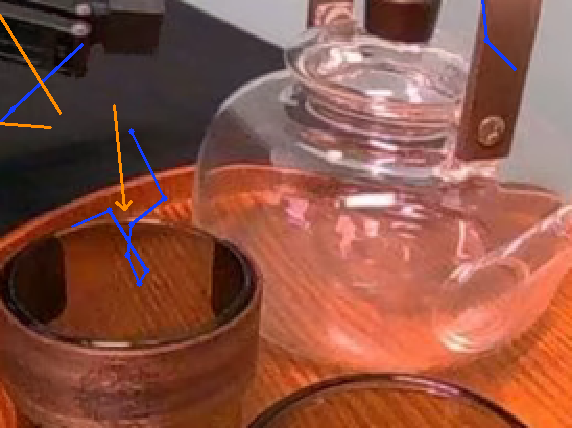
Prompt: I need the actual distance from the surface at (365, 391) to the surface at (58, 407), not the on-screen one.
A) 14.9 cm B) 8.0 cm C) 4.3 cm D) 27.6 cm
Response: B)

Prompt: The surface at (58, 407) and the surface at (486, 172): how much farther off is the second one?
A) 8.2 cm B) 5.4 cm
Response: B)

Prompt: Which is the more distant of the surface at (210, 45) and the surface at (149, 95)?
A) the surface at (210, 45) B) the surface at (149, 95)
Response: A)

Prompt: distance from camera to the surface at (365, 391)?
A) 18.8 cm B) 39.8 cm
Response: A)

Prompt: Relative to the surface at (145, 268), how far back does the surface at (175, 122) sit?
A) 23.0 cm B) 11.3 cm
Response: A)

